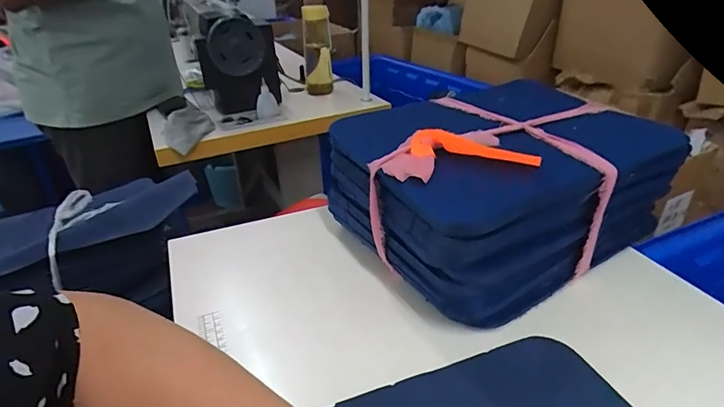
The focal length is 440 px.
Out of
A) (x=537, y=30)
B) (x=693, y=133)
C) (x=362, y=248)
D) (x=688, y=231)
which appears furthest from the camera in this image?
(x=537, y=30)

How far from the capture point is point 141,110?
101.9 centimetres

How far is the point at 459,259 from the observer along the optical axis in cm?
38.9

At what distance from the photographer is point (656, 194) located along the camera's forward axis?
0.504m

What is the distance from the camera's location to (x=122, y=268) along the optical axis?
23.37 inches

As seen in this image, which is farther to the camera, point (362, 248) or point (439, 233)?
point (362, 248)

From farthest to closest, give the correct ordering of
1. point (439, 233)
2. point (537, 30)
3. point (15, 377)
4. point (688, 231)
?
point (537, 30), point (688, 231), point (439, 233), point (15, 377)

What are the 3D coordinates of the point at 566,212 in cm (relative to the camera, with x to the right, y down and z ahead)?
(19.3, 0.9, 41.9)

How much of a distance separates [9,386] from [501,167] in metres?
0.401

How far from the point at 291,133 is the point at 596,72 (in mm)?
1809

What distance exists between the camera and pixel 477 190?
0.407 meters

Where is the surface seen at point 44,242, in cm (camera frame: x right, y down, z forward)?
(-39.7, 4.9, 55.4)

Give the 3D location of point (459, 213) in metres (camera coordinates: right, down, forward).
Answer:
(0.084, 0.009, 0.383)

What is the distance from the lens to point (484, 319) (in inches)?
16.69

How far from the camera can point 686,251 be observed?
77.5 centimetres

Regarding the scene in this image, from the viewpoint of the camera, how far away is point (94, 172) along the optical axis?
123.3 cm

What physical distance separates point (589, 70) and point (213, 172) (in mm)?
1831

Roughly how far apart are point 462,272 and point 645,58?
2120 millimetres

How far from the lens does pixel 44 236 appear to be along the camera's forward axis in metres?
0.565

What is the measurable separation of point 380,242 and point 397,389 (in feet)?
0.500

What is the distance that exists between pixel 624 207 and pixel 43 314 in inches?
20.75

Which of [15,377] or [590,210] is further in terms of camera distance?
[590,210]

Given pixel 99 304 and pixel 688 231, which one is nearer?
pixel 99 304
